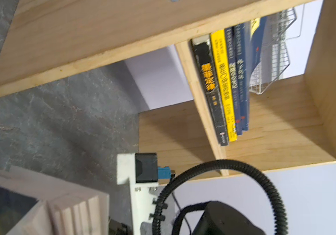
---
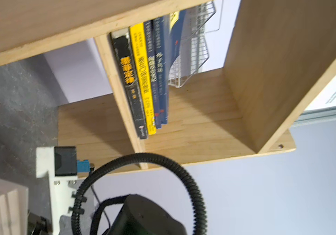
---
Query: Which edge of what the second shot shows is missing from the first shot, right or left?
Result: right
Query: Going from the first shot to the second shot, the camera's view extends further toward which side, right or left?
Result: right
